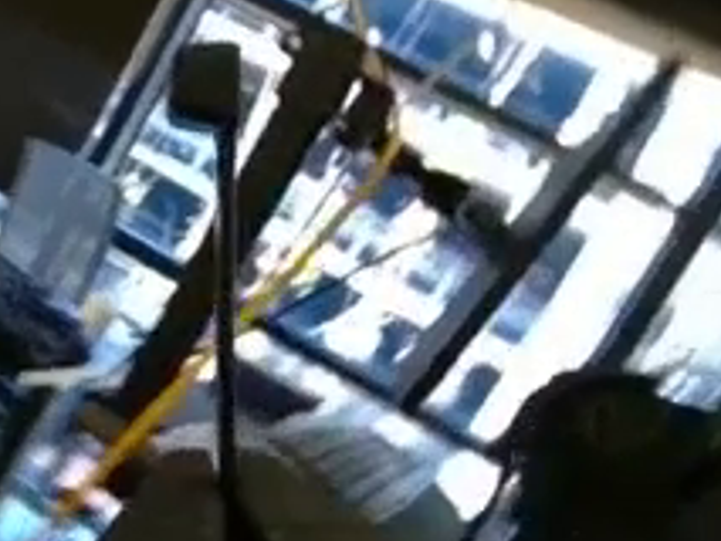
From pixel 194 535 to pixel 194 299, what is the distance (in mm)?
969

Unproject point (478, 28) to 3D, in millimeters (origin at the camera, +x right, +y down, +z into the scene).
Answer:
(330, -726, 3485)

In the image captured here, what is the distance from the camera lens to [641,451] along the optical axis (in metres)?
0.481

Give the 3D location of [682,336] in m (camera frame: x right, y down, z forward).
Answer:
(0.919, 0.201, 3.522)

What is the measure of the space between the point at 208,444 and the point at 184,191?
2.491 meters

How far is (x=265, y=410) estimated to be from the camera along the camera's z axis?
132.3 cm

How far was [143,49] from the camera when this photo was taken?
3.448m

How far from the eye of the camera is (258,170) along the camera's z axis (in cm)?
102.6

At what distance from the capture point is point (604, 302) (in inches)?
137.89

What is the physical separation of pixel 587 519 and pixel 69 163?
117.98 inches

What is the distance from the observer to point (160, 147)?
349.5cm

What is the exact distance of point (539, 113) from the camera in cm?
347.7

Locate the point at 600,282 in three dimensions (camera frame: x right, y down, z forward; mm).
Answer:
(686, 40, 3503)

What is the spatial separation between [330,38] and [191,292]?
0.266 m

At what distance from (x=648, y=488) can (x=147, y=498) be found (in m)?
0.415

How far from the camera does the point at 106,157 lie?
3460mm

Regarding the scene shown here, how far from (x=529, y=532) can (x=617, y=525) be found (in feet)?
0.124

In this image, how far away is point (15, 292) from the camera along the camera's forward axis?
7.362 feet
